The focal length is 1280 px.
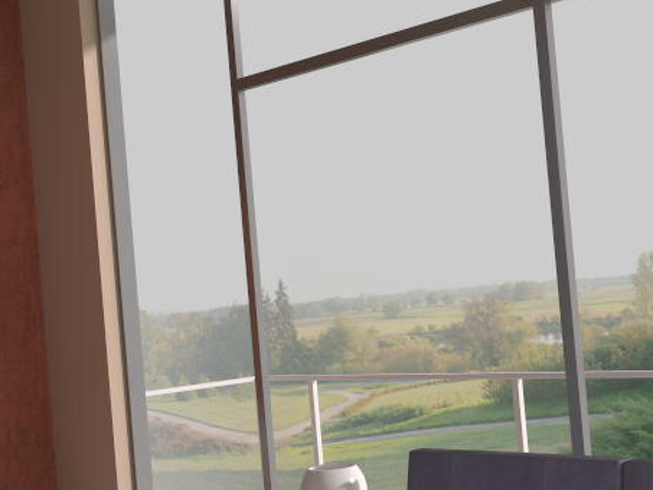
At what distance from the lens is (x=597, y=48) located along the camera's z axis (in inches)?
917

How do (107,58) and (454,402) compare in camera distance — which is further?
(454,402)

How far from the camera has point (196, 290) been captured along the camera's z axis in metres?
23.0

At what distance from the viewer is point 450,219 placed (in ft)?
75.9

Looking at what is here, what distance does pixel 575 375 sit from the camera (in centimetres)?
409

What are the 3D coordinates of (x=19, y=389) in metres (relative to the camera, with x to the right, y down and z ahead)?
(-1.52, 0.72, 6.41)

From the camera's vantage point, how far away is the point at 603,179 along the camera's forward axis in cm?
2320

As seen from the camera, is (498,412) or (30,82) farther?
(498,412)

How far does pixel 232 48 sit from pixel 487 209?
1799 centimetres

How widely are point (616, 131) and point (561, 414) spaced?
207 inches

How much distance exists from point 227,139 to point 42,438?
16.9 m

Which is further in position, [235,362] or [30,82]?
[235,362]

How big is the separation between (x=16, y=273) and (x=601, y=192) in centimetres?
1804

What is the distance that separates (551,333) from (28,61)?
57.9ft

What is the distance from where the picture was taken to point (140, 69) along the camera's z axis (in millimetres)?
23129

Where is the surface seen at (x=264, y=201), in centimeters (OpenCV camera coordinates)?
(-111, -79, 2308)

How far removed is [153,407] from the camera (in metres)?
22.9

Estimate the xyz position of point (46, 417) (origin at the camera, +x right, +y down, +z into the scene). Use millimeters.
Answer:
(-1405, 867, 6488)

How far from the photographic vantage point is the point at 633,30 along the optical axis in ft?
76.5

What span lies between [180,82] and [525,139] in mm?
6320

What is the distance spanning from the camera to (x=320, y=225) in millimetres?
23091
